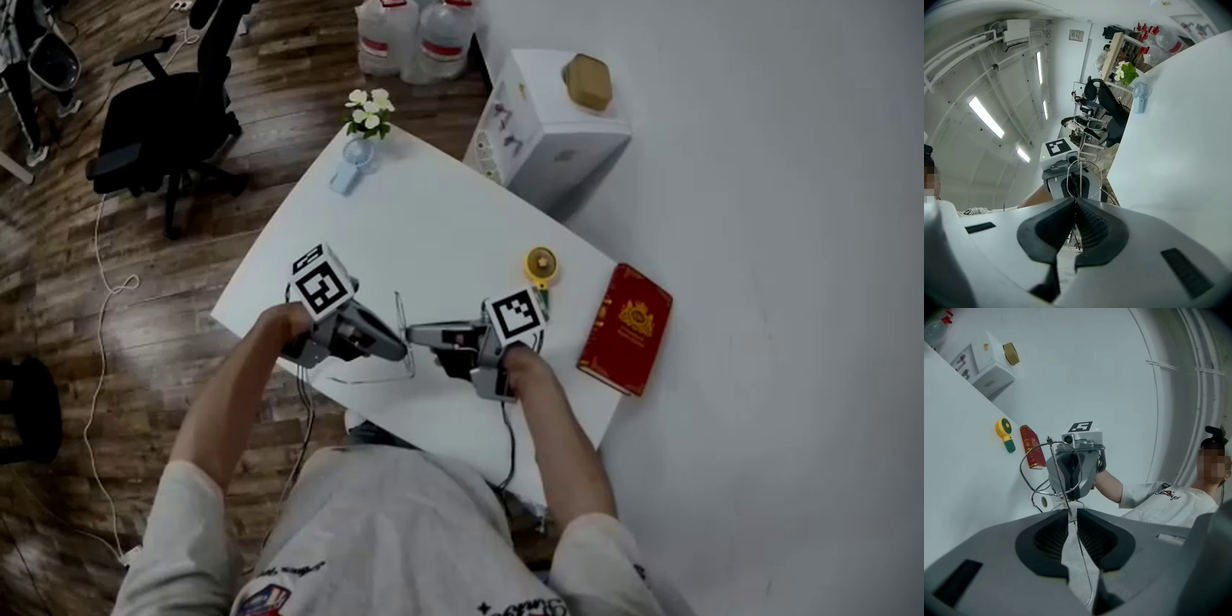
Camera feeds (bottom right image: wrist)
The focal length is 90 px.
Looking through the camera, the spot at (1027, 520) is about 2.7 inches away.
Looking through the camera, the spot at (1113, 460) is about 34.9 inches away.
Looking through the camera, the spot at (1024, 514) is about 10.9 inches away.
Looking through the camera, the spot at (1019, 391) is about 20.1 inches away.
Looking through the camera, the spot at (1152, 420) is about 34.2 inches away.
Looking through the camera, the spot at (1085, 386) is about 23.6 inches away.
